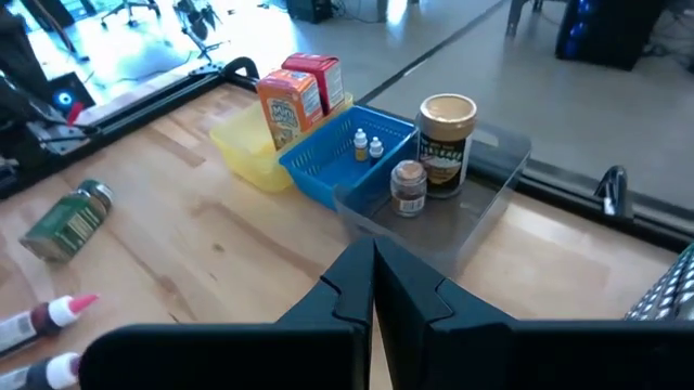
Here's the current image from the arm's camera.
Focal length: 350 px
What distance separates the spot at pixel (522, 28) from the camera?
A) 1.1 m B) 4.5 m C) 2.8 m D) 1.8 m
C
In this picture, how far from the camera is the spot at pixel (336, 77)?
A) 0.5 m B) 1.0 m
A
Distance from camera to the spot at pixel (678, 138): does it exceed 3 m?
A) No B) Yes
A
Which is farther from the spot the photo was taken from, the spot at pixel (104, 18) or the spot at pixel (631, 27)?
A) the spot at pixel (104, 18) B) the spot at pixel (631, 27)
A
